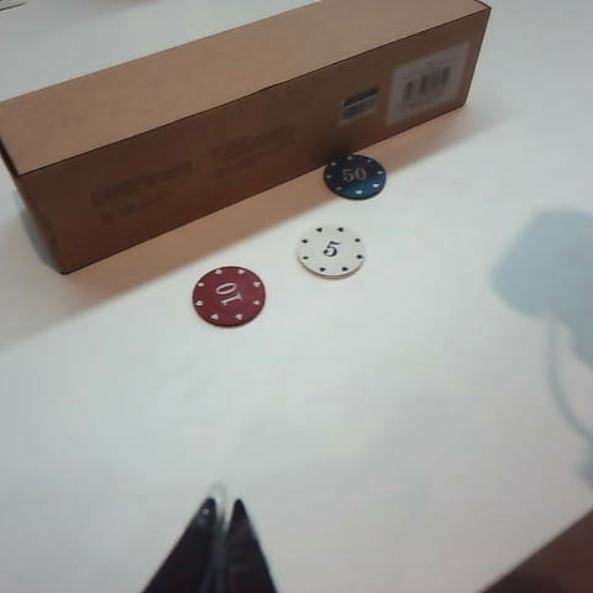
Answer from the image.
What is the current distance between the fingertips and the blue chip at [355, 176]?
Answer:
About 28.1 centimeters straight-line.
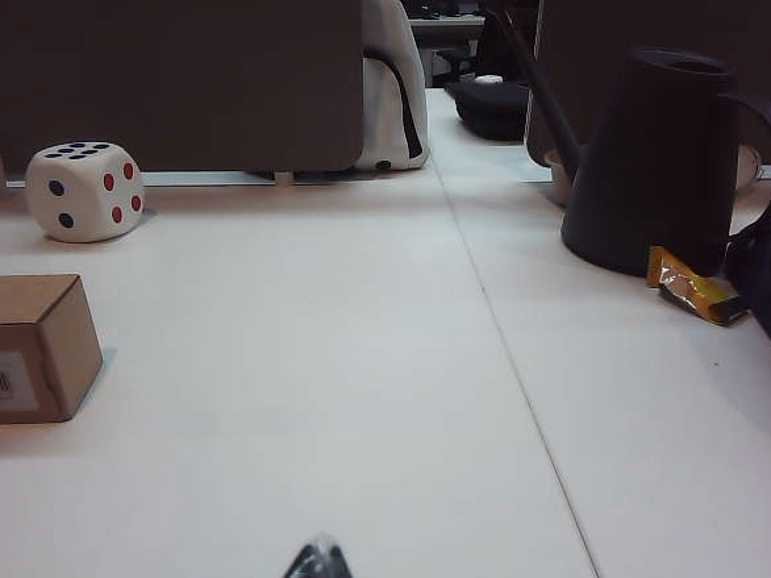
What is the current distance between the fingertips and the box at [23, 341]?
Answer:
About 29.7 centimeters straight-line.
